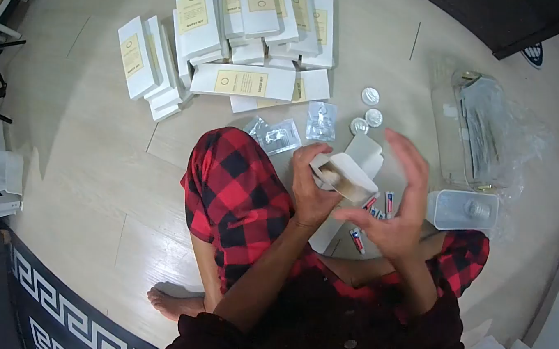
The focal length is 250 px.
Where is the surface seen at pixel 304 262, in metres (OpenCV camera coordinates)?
(0.046, 0.158, 0.434)

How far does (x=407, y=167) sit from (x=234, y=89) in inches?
13.72

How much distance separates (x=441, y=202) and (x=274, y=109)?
41.5cm

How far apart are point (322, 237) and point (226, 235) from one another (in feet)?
0.69

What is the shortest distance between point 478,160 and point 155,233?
0.80 metres

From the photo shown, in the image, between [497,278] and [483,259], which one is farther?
[497,278]

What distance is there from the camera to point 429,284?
0.846 feet

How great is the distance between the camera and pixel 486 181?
0.48 metres

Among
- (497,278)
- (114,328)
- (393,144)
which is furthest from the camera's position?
(497,278)

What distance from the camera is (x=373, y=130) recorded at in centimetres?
49.7

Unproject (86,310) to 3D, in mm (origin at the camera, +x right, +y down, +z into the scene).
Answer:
(-567, 380, 487)

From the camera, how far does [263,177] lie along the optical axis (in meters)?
0.42

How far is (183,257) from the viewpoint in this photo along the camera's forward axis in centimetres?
50.1

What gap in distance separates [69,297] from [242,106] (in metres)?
0.74

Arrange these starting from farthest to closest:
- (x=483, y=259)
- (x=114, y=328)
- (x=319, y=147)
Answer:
(x=114, y=328), (x=483, y=259), (x=319, y=147)

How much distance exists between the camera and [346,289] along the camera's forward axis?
1.353 feet

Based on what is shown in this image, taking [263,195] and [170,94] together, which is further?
[170,94]

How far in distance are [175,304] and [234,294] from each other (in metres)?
0.22

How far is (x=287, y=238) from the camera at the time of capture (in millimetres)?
370

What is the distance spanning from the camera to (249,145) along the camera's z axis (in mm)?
436

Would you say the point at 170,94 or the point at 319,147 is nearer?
the point at 319,147

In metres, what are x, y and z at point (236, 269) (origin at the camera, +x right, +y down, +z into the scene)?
(-0.068, 0.151, 0.377)

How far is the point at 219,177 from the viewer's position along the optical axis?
389 millimetres
